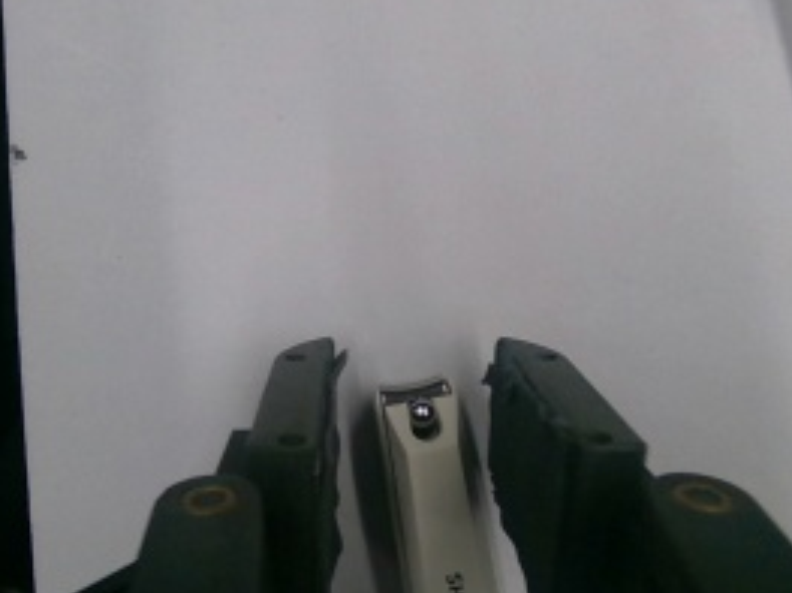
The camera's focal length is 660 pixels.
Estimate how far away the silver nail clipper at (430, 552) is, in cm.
10.2
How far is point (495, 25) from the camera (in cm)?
12.1
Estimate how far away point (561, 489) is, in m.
0.068
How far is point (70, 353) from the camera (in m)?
0.113
